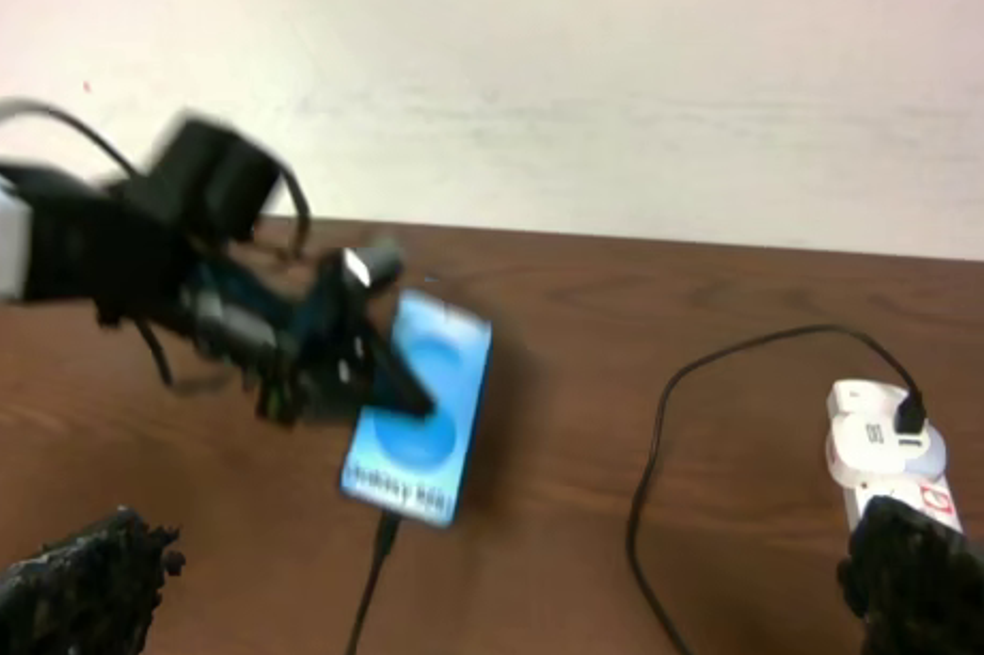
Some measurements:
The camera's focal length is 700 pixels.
[INFO] fingertips → the phone at (410, 451): 33.0 cm
